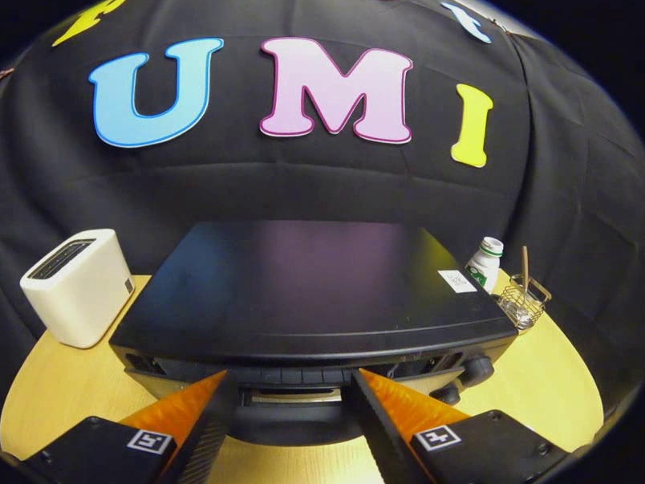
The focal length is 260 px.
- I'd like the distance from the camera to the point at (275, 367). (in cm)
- about 13.8 centimeters
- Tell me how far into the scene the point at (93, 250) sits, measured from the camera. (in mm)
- about 306 millimeters
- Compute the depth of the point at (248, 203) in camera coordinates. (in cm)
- about 57.3 centimeters
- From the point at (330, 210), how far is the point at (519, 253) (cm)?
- about 80.1 centimeters
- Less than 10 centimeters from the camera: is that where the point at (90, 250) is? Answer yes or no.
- no
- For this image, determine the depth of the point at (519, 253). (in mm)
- about 831 millimeters
